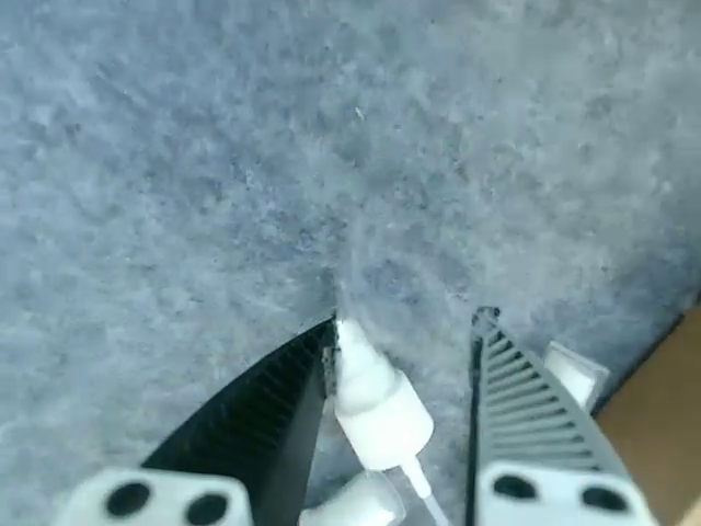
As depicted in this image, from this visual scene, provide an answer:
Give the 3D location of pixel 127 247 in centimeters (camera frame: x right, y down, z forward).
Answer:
(-5.7, -0.4, 12.7)

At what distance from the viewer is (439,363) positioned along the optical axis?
14.3 centimetres

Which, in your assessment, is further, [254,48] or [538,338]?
[538,338]

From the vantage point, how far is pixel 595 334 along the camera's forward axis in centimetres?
14.4

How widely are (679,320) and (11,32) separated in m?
0.190

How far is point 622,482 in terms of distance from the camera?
0.241 feet

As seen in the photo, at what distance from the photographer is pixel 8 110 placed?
116 mm

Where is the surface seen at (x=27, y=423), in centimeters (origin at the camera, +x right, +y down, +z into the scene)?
(-9.0, 4.5, 13.9)

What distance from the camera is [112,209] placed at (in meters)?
0.124

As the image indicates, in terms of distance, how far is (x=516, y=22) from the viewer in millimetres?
119

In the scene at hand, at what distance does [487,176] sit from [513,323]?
0.043 m

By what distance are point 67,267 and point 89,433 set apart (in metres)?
0.049

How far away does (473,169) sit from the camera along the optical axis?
128 mm

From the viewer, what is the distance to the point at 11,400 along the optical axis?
0.136m

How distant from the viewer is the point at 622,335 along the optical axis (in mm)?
144

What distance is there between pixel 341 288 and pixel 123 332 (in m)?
0.060

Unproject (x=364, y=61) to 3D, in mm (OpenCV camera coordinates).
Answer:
(3, -48, 119)

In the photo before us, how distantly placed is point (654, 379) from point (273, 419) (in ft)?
0.365

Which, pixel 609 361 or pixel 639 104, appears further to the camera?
pixel 609 361

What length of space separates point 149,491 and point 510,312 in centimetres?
10.2
